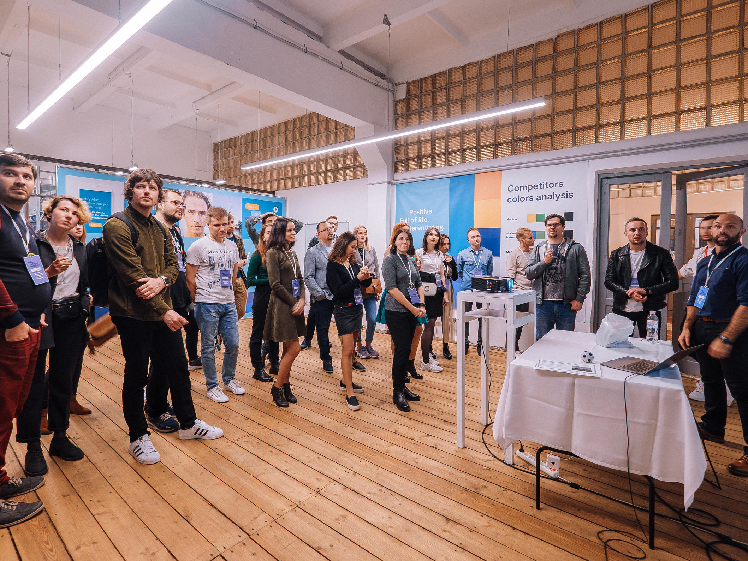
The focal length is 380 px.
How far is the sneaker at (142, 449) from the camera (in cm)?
250.7
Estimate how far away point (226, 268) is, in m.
3.40
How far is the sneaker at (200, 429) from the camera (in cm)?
280.3
